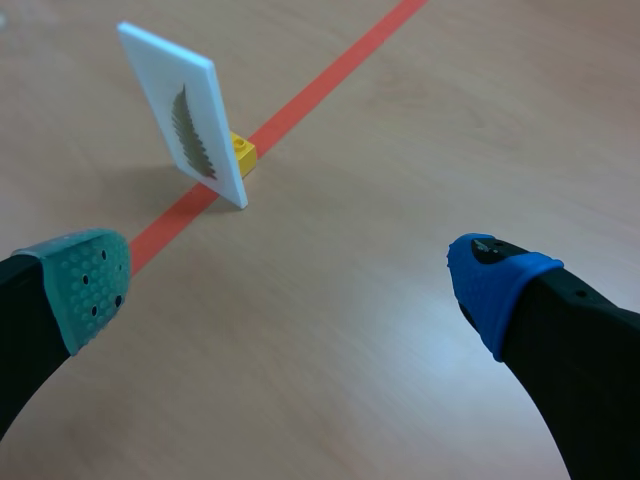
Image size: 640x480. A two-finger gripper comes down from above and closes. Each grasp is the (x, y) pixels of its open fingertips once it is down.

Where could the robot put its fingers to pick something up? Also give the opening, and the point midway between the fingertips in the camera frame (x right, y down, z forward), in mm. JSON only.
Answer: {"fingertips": [[154, 129], [224, 68]], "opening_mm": 55, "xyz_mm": [-73, -76, 210]}

